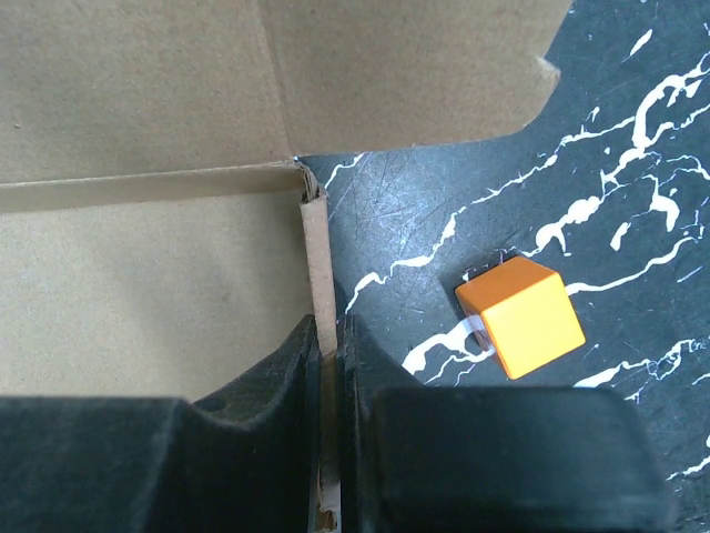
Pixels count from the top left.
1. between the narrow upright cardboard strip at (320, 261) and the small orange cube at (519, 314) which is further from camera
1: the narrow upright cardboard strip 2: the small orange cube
2
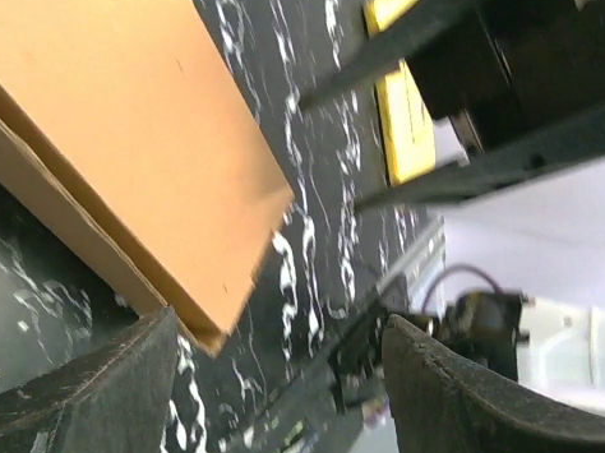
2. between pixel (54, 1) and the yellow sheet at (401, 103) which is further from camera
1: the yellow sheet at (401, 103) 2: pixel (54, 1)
1
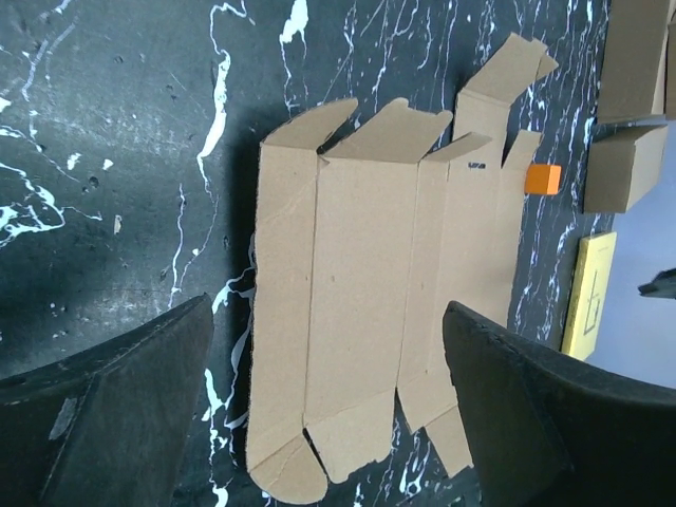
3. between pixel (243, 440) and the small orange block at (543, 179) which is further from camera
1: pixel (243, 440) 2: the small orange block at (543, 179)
2
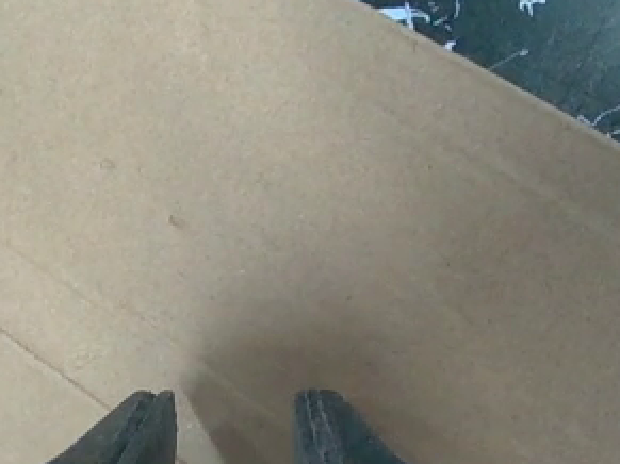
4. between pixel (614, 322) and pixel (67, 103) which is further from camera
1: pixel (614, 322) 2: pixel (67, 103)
2
